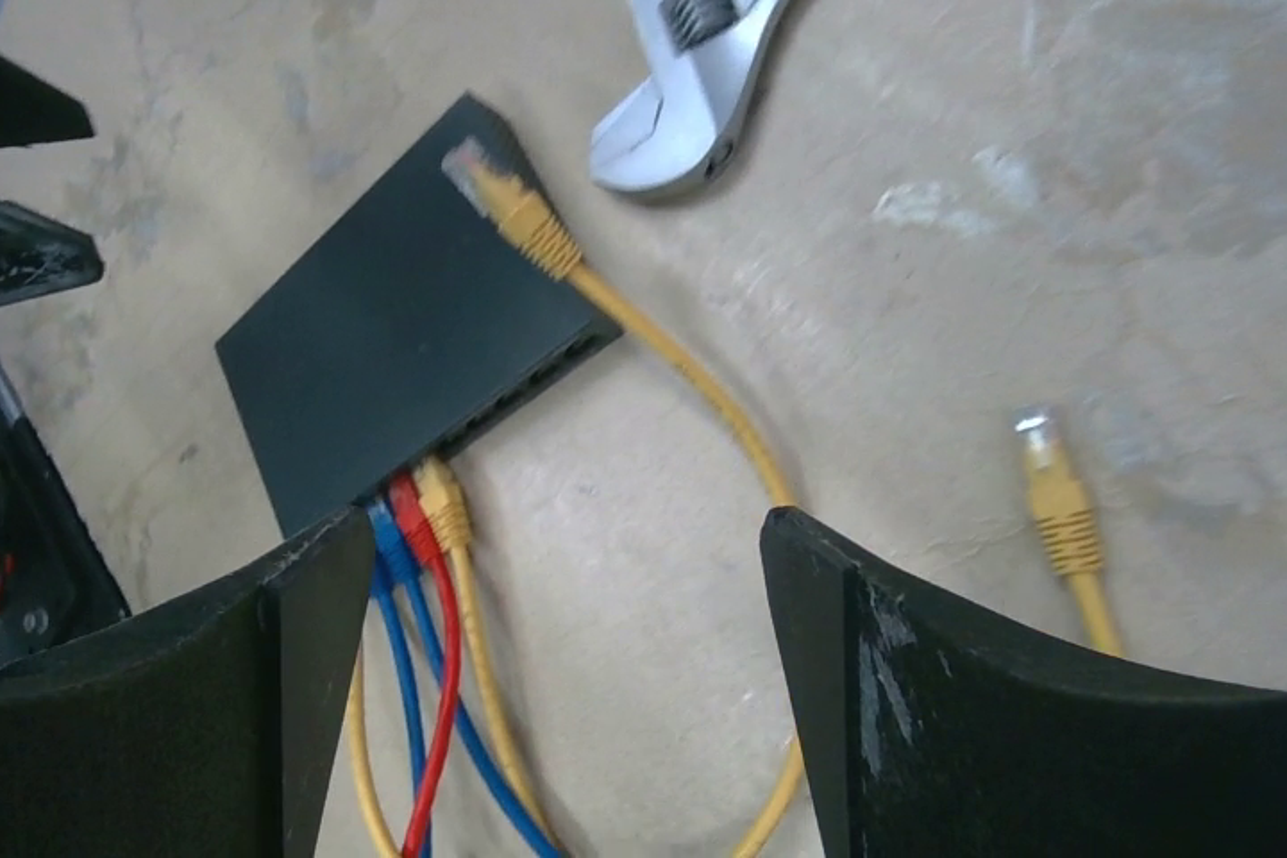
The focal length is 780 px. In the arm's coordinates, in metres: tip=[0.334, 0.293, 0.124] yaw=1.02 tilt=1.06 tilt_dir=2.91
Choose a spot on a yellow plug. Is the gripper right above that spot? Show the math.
Yellow plug: at (1059, 492)
Spot straight below the gripper: (740, 573)
Gap right in the picture ≈ 0.086 m
Gap up in the picture ≈ 0.020 m
Picture right, in the arm's axes = (cos(yaw), sin(yaw)) = (cos(1.02), sin(1.02)) = (0.523, 0.852)
Picture up, in the arm's axes = (-sin(yaw), cos(yaw)) = (-0.852, 0.523)
Move = gap right * picture right + gap up * picture up = 0.086 * (0.523, 0.852) + 0.020 * (-0.852, 0.523) = (0.028, 0.084) m
New position = tip + move = (0.334, 0.293) + (0.028, 0.084) = (0.362, 0.377) m
Length of the move = sqrt(0.028^2 + 0.084^2) = 0.089 m
Lined up (within 0.02 m)? 0.089 >= 0.02, so no
